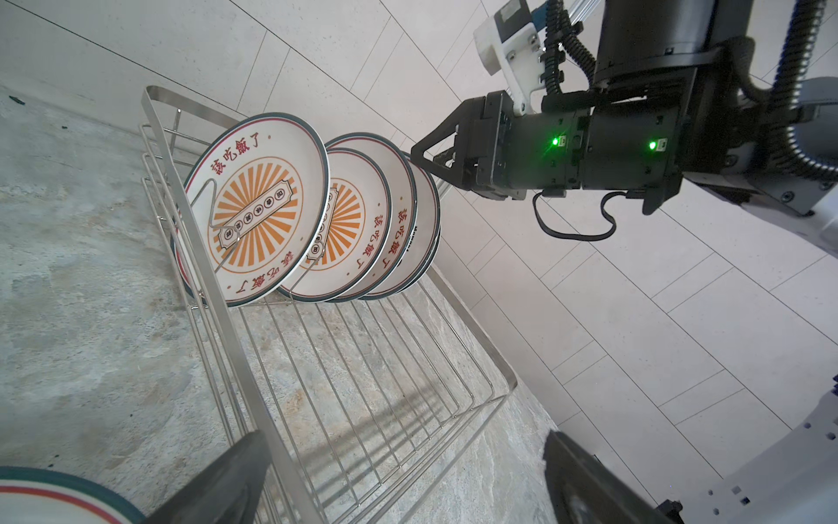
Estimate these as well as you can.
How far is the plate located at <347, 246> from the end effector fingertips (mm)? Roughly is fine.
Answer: I estimate 274 millimetres.
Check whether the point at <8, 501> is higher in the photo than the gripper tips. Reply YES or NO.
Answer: NO.
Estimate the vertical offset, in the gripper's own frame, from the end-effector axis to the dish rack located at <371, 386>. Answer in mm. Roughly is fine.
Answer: Go 185 millimetres down.
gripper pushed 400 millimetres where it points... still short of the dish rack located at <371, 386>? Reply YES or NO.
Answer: NO
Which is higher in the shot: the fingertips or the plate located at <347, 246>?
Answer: In the shot, the plate located at <347, 246> appears higher than the fingertips.
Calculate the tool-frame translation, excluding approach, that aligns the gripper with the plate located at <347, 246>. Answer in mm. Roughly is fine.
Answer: The gripper should go 64 millimetres to the left and 35 millimetres down.
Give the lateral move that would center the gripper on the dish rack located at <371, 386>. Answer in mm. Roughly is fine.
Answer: About 38 millimetres to the left.
